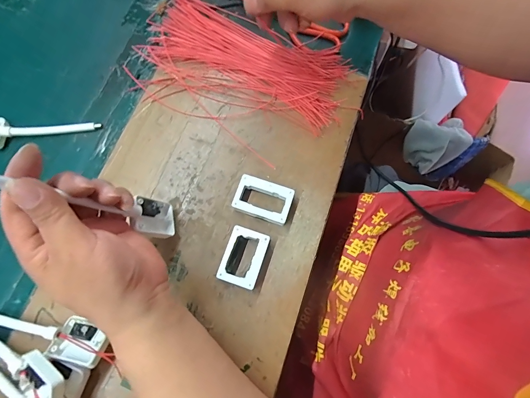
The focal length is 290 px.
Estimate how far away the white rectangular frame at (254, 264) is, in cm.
30.2
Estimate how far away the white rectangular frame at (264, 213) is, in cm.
31.9
